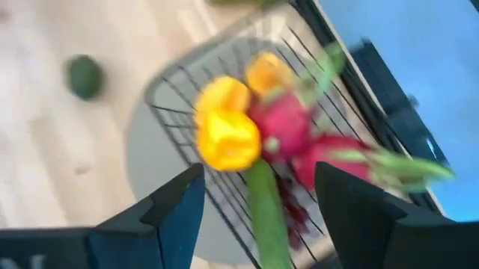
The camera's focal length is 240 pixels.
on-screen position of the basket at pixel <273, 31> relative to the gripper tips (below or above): Above.
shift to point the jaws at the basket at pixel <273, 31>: Right: 5.2 cm, up: 7.5 cm.
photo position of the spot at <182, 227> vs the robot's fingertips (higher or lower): Lower.
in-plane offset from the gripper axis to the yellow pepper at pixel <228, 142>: Left: 2.1 cm, down: 5.4 cm.
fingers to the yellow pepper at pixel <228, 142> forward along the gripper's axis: 16.7 cm.
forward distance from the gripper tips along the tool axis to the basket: 36.1 cm.
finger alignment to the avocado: Left: 26.1 cm, up: 1.5 cm.
